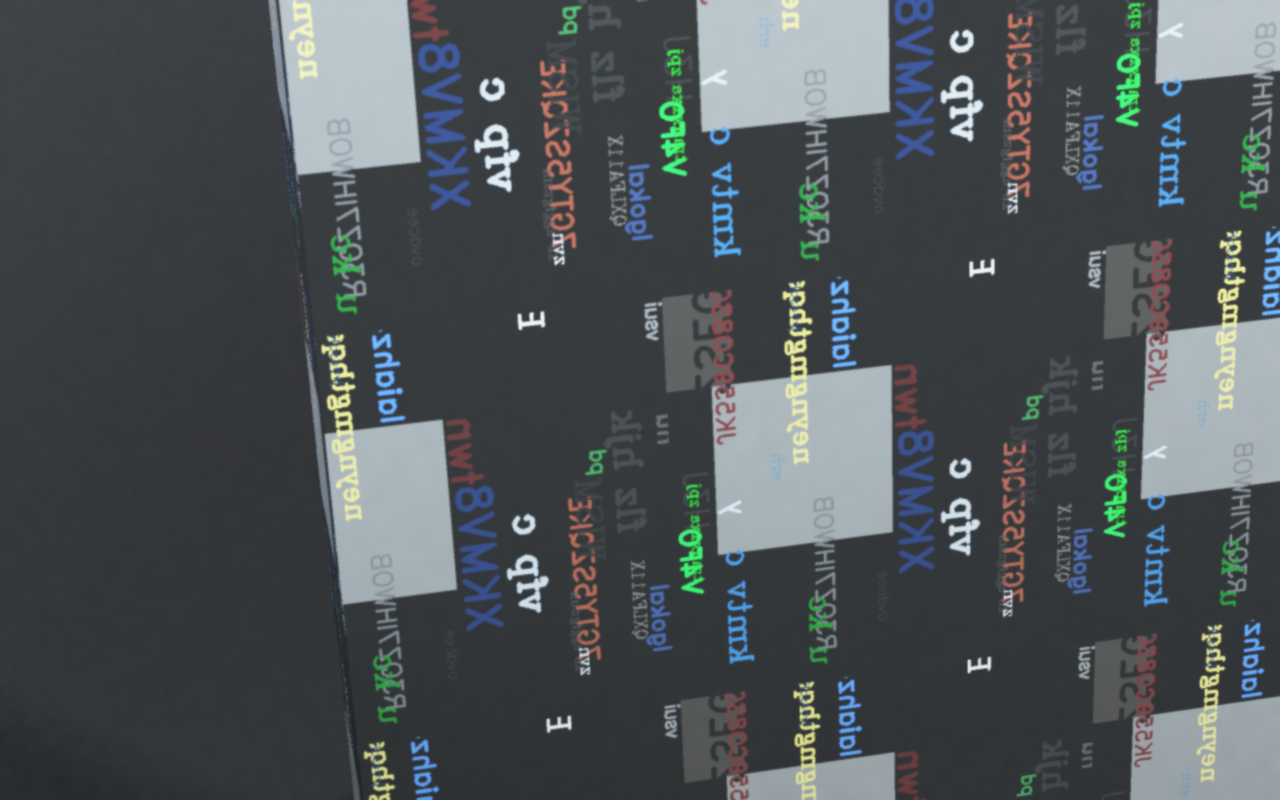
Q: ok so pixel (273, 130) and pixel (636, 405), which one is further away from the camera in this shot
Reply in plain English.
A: Pixel (273, 130), I'd say.
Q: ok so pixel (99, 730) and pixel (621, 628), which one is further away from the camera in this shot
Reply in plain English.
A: Pixel (99, 730), I'd say.
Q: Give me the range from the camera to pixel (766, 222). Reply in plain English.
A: Looks like 472 millimeters.
